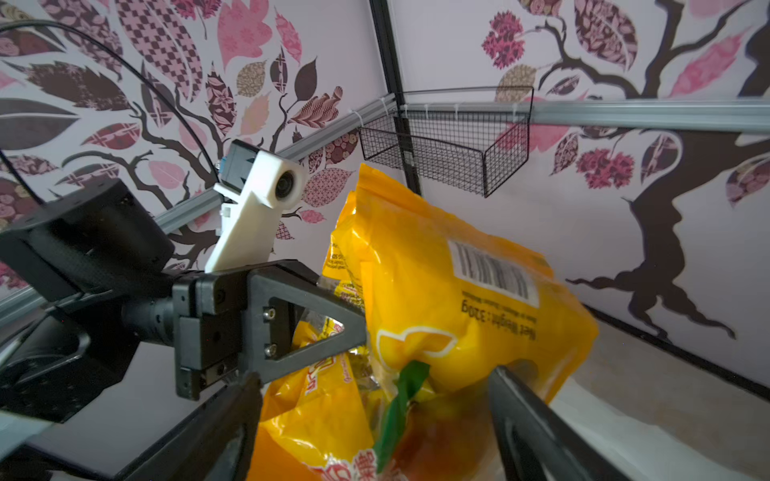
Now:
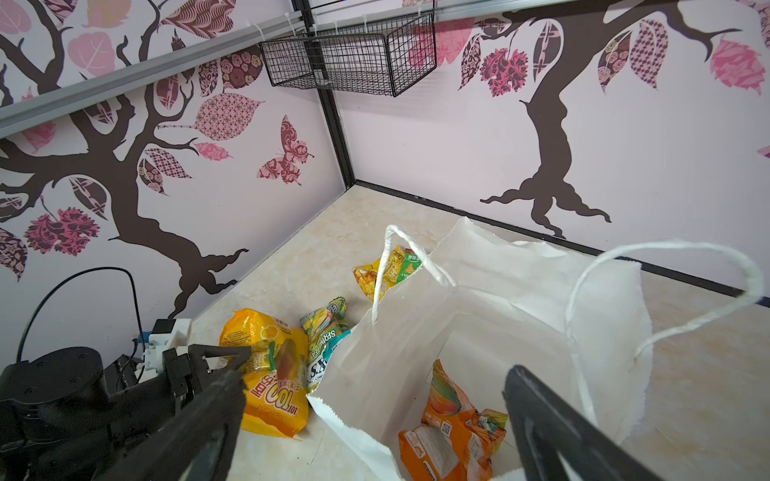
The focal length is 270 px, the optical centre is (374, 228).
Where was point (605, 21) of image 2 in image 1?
[738, 143]
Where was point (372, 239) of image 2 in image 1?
hidden
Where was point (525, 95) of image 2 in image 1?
[629, 194]
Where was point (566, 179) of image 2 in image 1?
[676, 282]
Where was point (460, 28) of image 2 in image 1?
[557, 125]
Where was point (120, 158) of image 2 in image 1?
hidden
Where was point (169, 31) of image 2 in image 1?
[291, 128]
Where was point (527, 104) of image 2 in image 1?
[631, 202]
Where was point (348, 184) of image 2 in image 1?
hidden
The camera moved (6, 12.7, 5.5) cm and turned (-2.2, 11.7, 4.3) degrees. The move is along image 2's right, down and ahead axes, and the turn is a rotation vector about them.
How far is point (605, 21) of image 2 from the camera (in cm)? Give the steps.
Same point in image 1: (738, 143)
Lens distortion: small, but non-square pixels can throw off triangulation
Estimated depth ≈ 39.3 cm
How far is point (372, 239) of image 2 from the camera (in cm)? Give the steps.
Same point in image 1: hidden, so can't triangulate
Estimated depth ≈ 70.2 cm
